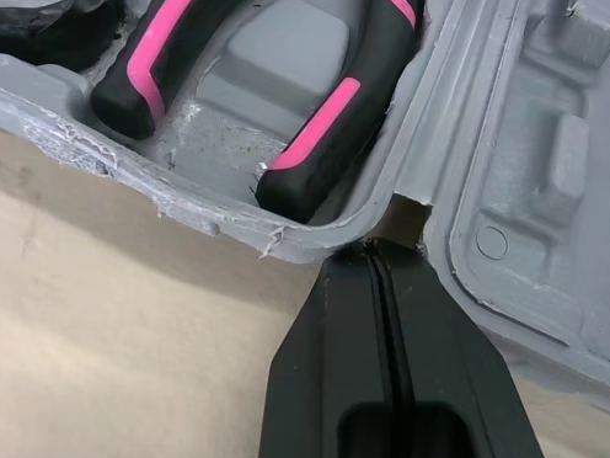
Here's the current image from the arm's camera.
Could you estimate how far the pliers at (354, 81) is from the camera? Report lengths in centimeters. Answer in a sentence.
The camera sees the pliers at (354, 81) at a depth of 10.1 cm.
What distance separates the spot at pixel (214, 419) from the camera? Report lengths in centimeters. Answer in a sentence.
The camera depth at the spot at pixel (214, 419) is 9.2 cm.
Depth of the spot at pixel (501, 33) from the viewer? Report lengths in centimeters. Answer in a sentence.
The camera depth at the spot at pixel (501, 33) is 11.6 cm.
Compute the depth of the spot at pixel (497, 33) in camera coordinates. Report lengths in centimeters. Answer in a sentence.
The spot at pixel (497, 33) lies at roughly 11.6 cm from the camera.
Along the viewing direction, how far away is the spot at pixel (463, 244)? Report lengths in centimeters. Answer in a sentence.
Measured from the camera, the spot at pixel (463, 244) is 8.9 cm away.
